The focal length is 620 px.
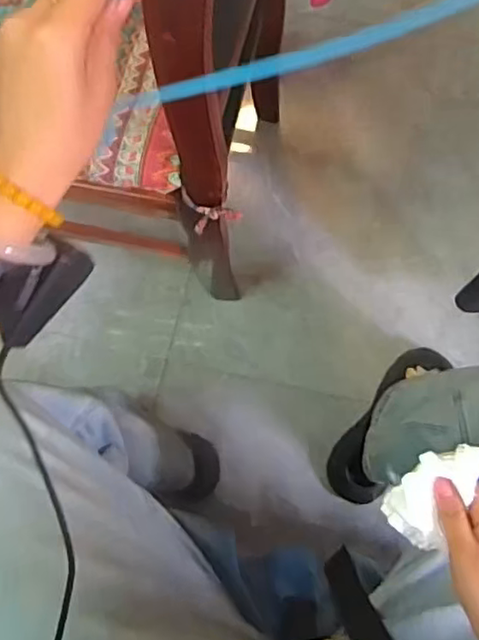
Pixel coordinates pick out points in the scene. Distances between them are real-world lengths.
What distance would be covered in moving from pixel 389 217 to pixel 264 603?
2.529 feet

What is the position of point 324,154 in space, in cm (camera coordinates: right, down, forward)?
(17.2, -33.5, 121.8)

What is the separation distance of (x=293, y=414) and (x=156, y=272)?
357 millimetres

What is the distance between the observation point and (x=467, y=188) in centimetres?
119.3

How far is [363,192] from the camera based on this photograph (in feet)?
3.943

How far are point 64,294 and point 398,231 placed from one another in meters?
0.900

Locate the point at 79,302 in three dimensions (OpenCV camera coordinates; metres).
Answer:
(-0.282, -0.035, 1.107)

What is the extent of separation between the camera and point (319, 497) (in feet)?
3.427

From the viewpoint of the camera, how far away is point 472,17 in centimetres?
130.9

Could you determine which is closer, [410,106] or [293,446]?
[293,446]

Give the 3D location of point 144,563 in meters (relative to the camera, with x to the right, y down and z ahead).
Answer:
(-0.082, 0.208, 0.576)

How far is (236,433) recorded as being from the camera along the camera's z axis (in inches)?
41.79

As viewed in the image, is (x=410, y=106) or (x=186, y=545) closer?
(x=186, y=545)

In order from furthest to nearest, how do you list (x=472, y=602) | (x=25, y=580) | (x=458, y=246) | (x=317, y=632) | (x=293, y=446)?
(x=458, y=246) > (x=293, y=446) > (x=317, y=632) > (x=25, y=580) > (x=472, y=602)

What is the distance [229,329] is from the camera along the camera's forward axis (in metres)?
1.139

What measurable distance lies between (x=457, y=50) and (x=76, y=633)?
1.307m

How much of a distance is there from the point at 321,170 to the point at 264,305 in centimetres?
30.8

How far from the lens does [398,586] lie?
1.975ft

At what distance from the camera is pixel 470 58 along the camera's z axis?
1.286 meters

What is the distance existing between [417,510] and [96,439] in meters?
0.369

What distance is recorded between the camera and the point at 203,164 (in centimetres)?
62.3

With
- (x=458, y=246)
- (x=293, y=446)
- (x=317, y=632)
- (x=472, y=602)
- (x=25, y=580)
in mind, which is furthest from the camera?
(x=458, y=246)
